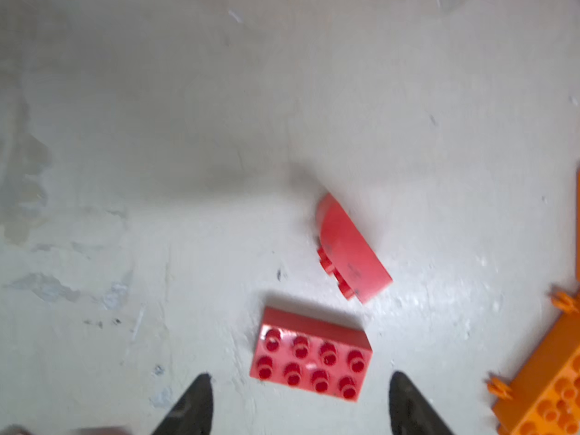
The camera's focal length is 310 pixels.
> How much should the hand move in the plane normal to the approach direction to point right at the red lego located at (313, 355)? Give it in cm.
right by 0.9, then down by 5.8
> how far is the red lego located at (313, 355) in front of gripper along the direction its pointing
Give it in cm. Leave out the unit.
5.9
